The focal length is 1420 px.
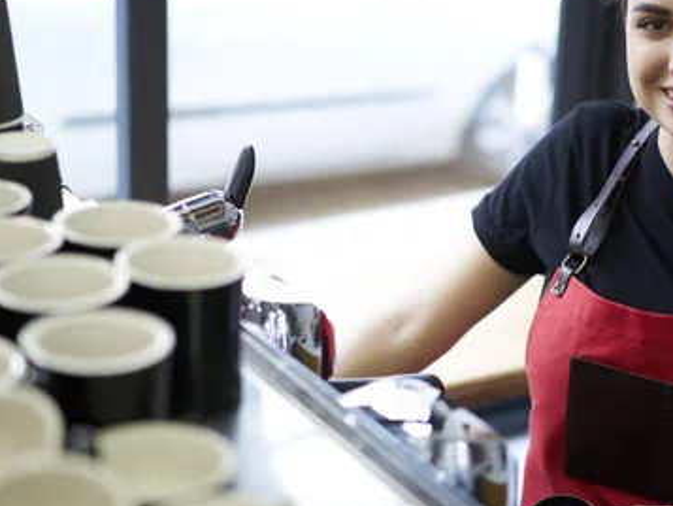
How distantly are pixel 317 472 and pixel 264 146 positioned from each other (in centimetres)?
254

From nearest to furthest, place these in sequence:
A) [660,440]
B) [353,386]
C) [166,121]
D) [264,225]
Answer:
[353,386] < [660,440] < [166,121] < [264,225]

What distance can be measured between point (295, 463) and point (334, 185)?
276 cm

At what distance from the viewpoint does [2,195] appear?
1.16m

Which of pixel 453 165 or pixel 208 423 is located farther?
pixel 453 165

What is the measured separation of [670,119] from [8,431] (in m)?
1.03

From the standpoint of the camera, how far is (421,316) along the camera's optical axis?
6.24 feet

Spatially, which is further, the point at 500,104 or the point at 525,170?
the point at 500,104

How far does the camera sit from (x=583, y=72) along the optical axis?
2886 millimetres

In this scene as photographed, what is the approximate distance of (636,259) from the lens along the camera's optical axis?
1.74 meters

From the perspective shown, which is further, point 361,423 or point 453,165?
point 453,165

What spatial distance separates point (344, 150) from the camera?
3803 mm

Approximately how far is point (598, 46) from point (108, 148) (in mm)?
1028

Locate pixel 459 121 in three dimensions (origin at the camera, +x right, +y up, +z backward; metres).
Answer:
(0.34, 0.36, -3.87)

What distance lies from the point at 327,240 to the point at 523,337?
682 mm

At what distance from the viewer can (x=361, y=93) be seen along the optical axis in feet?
12.3

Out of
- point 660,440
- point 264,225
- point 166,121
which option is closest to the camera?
point 660,440

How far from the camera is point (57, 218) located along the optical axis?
113cm

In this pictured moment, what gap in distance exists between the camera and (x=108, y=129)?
2996 millimetres

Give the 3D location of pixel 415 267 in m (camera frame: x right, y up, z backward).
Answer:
(0.19, -0.03, -3.42)

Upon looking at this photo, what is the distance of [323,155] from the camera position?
3.76 meters

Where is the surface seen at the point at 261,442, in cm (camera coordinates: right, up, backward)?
(-6, -14, -107)

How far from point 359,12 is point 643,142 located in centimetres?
195
